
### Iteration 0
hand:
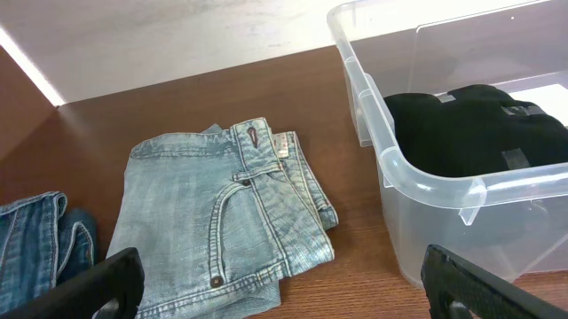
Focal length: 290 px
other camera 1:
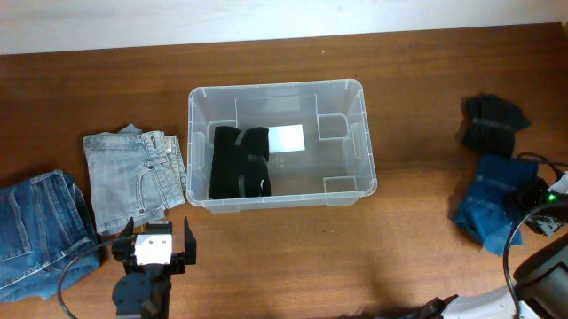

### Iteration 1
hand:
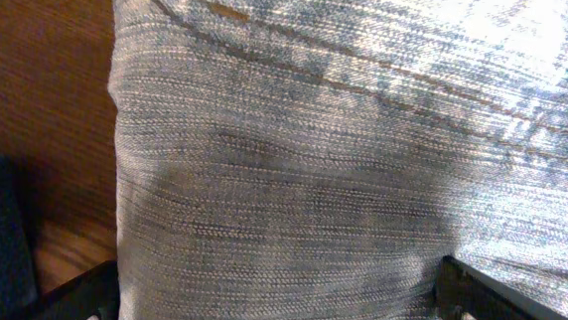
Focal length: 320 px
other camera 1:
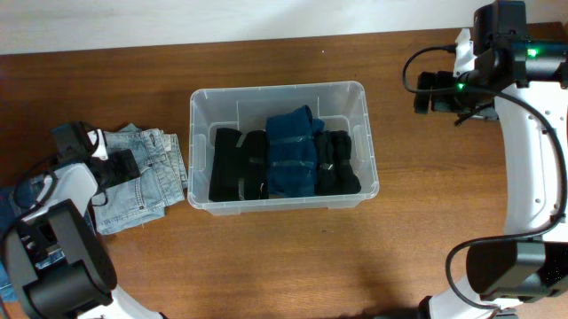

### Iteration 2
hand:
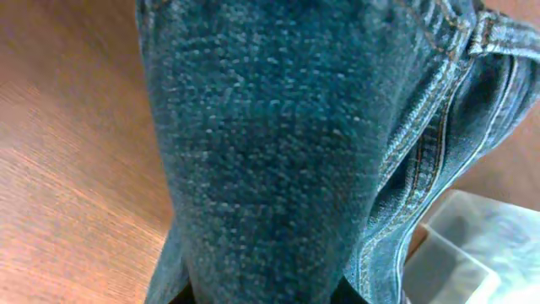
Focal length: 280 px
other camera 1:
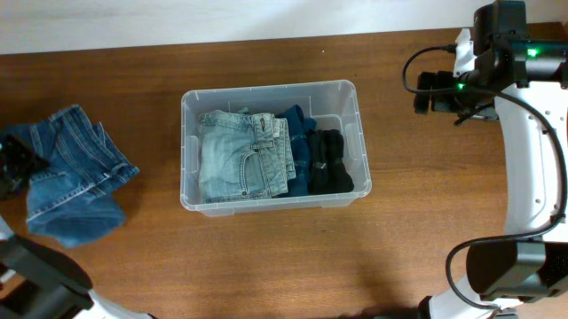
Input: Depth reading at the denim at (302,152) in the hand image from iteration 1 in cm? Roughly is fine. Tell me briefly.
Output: About 7 cm.
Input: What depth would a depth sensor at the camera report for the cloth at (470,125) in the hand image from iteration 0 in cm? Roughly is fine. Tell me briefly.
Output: Maybe 23 cm.
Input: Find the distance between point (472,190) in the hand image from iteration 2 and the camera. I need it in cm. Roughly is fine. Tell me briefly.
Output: Point (472,190) in the hand image from iteration 2 sits about 38 cm away.
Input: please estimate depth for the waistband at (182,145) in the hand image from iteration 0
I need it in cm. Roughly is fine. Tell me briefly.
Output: The waistband at (182,145) in the hand image from iteration 0 sits about 34 cm away.
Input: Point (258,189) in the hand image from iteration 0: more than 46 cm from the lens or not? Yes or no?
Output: No.
